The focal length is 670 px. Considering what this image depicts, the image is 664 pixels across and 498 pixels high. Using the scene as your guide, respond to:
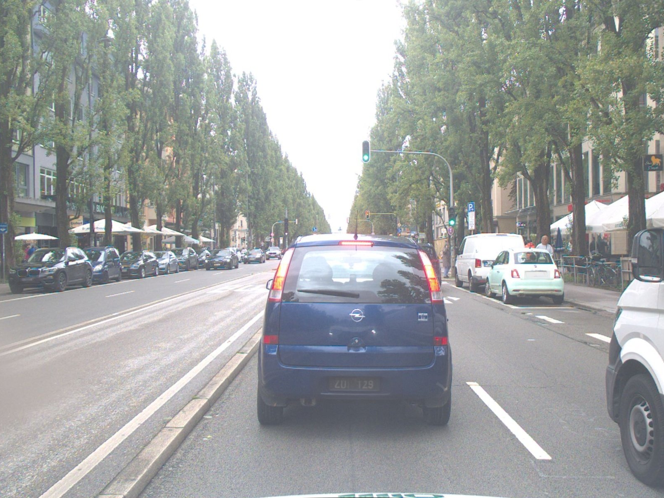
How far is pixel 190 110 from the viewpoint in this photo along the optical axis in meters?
62.7

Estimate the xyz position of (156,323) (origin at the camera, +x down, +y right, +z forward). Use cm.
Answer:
(131, -325, 1254)

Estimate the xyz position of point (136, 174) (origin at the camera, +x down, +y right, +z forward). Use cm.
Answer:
(-559, -1546, 5363)

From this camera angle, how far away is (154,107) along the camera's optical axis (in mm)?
54915

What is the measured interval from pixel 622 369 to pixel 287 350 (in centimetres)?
254

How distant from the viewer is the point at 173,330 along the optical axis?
11.5m

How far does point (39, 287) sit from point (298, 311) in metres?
23.0

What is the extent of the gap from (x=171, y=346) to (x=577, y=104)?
1655 centimetres

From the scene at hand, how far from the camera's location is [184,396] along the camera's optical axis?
6608mm

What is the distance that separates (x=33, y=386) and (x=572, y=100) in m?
19.9

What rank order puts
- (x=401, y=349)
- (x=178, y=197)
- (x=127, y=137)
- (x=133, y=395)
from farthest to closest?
(x=178, y=197)
(x=127, y=137)
(x=133, y=395)
(x=401, y=349)

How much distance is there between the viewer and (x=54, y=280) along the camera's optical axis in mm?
25686

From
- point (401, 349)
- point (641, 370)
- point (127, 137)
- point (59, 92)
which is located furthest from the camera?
point (127, 137)

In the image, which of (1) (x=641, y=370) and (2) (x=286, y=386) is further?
(2) (x=286, y=386)

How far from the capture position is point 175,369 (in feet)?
25.9

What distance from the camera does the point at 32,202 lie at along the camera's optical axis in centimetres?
4405

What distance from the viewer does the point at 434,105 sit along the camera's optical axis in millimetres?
51796

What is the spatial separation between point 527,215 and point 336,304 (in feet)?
188

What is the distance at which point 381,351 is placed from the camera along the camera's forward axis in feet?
17.4

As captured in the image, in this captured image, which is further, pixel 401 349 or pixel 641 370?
pixel 401 349

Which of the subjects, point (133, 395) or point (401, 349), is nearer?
point (401, 349)

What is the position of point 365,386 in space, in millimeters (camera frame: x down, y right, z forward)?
(1024, 262, 5216)

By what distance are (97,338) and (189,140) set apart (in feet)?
198
